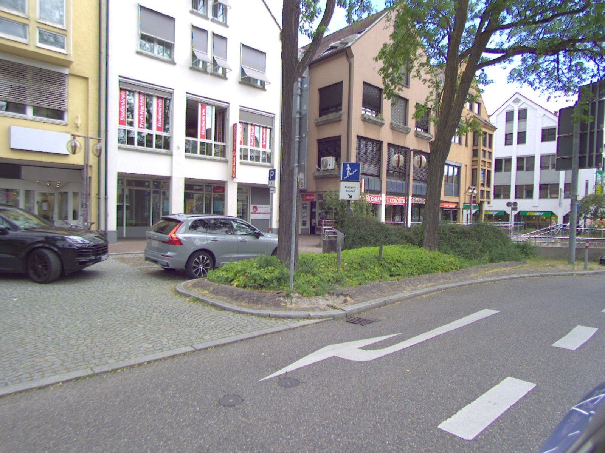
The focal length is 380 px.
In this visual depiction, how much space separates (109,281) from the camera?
878 centimetres

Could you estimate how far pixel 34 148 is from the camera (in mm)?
13742

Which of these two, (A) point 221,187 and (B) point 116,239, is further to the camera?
(A) point 221,187

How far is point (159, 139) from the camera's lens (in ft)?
57.7

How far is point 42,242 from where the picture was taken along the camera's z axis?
8.15m

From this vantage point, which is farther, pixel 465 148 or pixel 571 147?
pixel 465 148

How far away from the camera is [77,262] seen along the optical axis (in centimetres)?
843

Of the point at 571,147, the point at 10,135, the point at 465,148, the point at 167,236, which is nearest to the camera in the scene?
the point at 167,236

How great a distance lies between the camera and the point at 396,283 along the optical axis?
8.08 meters

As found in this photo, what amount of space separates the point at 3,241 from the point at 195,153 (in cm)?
1140

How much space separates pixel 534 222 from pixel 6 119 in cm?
5808

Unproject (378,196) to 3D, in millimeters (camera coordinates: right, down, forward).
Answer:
(4928, -1911, 24866)

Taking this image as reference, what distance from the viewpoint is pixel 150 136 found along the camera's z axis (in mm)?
17826

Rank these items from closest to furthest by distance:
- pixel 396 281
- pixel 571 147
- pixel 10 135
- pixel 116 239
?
1. pixel 396 281
2. pixel 10 135
3. pixel 571 147
4. pixel 116 239

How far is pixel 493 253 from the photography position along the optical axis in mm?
13623

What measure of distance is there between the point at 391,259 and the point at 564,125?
1008 cm

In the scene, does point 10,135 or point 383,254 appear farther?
point 10,135

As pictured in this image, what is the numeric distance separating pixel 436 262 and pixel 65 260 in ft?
29.6

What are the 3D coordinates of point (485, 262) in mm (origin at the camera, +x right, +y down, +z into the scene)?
(5687, 1088, 12049)

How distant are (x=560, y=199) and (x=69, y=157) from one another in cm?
5007

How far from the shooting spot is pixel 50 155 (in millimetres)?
14230

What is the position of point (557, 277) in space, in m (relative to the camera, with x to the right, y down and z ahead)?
(6.90, 1.34, 10.60)

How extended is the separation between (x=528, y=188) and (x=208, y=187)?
138ft
